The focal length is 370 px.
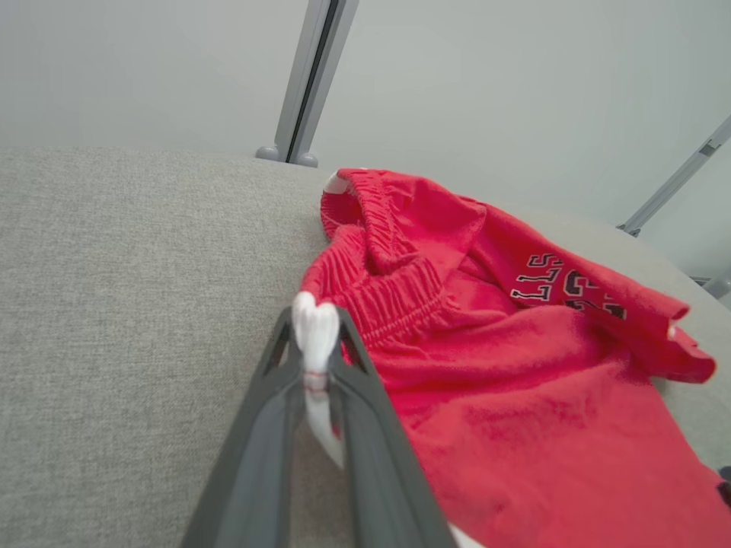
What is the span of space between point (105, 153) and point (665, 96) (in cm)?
104.1

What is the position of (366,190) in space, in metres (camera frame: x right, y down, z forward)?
(0.001, -0.045, 0.203)

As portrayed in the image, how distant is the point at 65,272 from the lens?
147 mm

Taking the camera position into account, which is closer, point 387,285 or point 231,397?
point 231,397

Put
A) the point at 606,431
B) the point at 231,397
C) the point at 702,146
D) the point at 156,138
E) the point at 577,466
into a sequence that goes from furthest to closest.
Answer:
the point at 702,146
the point at 156,138
the point at 606,431
the point at 577,466
the point at 231,397

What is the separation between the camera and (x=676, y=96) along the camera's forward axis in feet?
2.760

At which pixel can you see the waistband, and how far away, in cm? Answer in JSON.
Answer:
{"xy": [392, 300], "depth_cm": 16.6}

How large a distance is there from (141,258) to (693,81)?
110.4cm

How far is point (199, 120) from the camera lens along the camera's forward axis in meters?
0.552

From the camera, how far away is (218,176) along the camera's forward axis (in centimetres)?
26.6

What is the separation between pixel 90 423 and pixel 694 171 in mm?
1341

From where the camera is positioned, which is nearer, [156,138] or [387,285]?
[387,285]

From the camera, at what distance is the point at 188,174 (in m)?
0.252

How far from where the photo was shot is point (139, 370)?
0.129 meters

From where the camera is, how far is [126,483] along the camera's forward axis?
0.337 feet

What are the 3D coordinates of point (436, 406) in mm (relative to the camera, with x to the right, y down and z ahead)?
(29, 55, 154)

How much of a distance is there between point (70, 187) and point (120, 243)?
0.198ft

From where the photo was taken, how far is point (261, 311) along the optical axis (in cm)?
17.4
